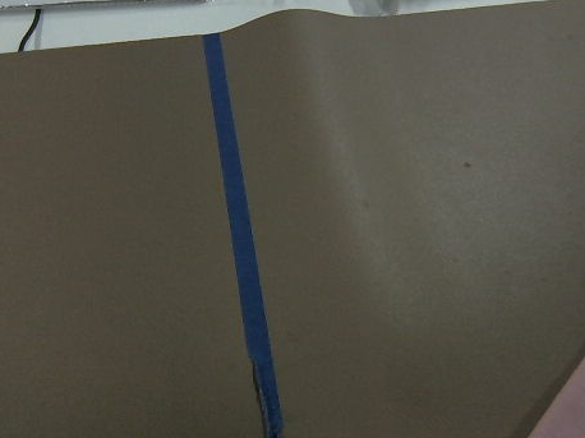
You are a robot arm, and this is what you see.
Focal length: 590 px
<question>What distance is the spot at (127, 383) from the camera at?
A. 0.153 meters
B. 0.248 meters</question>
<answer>B. 0.248 meters</answer>
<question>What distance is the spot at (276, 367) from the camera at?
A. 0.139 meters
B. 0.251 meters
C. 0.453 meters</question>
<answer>B. 0.251 meters</answer>
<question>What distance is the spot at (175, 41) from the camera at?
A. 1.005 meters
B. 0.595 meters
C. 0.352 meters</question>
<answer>C. 0.352 meters</answer>
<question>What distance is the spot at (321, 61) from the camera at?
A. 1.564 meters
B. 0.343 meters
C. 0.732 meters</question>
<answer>B. 0.343 meters</answer>
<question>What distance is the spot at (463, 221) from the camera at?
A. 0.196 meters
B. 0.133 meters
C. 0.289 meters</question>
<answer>C. 0.289 meters</answer>
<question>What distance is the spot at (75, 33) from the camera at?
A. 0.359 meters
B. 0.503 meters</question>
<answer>B. 0.503 meters</answer>
